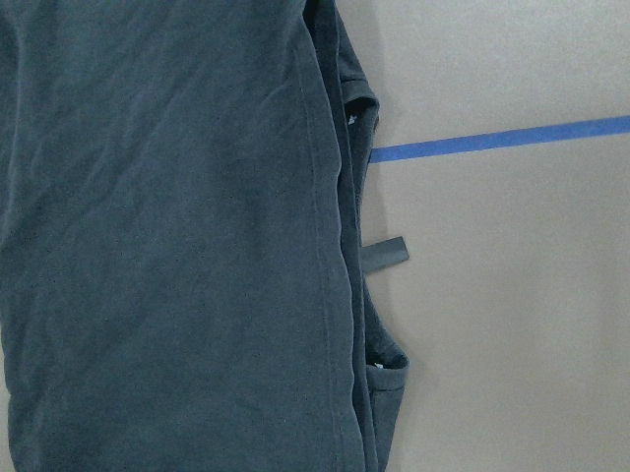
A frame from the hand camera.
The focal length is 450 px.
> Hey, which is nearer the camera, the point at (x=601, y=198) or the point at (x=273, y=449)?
the point at (x=601, y=198)
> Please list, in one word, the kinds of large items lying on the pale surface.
Clothing
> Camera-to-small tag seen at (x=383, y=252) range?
309 mm
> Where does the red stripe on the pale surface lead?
The stripe is blue rather than red, and it runs from the right edge of the photo to the dark fabric.
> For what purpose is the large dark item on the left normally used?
It is normally worn on the body.
